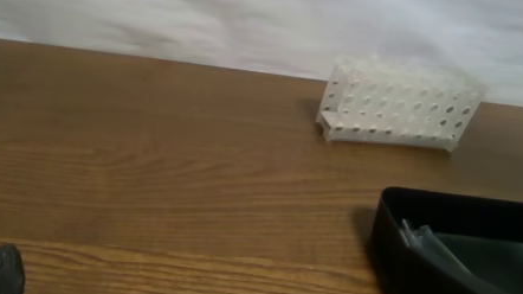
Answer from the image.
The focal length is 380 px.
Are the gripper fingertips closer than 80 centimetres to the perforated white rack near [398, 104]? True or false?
True.
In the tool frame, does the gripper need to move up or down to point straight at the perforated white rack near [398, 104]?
Down.
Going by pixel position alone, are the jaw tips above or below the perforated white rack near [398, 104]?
Below.
